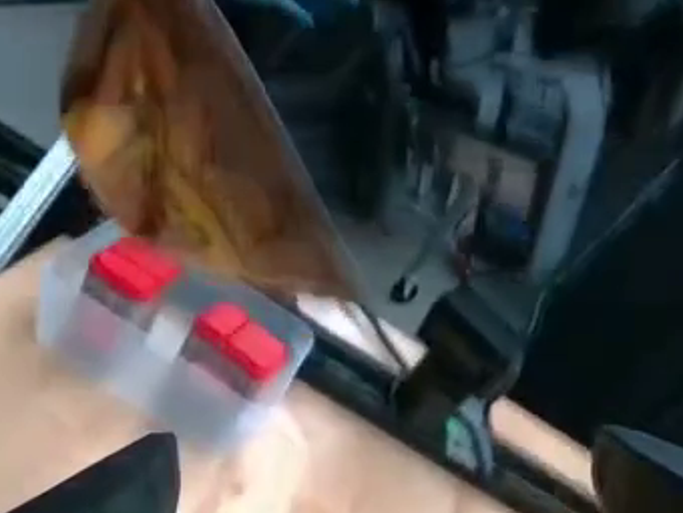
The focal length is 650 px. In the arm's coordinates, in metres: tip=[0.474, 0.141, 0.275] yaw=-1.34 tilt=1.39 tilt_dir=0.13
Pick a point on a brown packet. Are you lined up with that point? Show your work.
Brown packet: pixel (195, 174)
Where the gripper would land, going straight down: below the image
Gap right in the image ≈ -0.048 m
Gap up in the image ≈ 0.107 m
Image right, in the arm's axes = (cos(yaw), sin(yaw)) = (cos(-1.34), sin(-1.34)) = (0.229, -0.973)
Image up, in the arm's axes = (-sin(yaw), cos(yaw)) = (0.973, 0.229)
Move = gap right · image right + gap up · image up = -0.048 · (0.229, -0.973) + 0.107 · (0.973, 0.229) = (0.093, 0.071) m
Goal = tip + move = (0.474, 0.141) + (0.093, 0.071) = (0.567, 0.212) m
Length of the move = √(0.093² + 0.071²) = 0.117 m
Lined up (within 0.02 m)? 0.117 ≥ 0.02, so no
